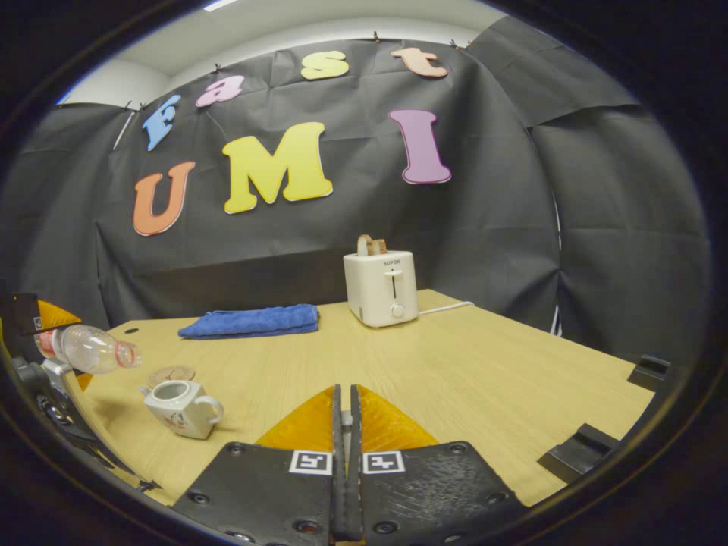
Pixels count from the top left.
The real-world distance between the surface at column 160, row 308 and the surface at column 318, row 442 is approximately one hundred three centimetres.
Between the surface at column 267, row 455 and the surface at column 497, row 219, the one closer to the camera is the surface at column 267, row 455.
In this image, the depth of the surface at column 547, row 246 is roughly seventy-six centimetres.
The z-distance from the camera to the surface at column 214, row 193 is seventy-five centimetres.
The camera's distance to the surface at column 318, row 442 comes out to seven centimetres.
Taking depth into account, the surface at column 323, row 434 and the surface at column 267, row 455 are three centimetres apart.
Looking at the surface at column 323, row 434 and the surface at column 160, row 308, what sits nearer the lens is the surface at column 323, row 434.
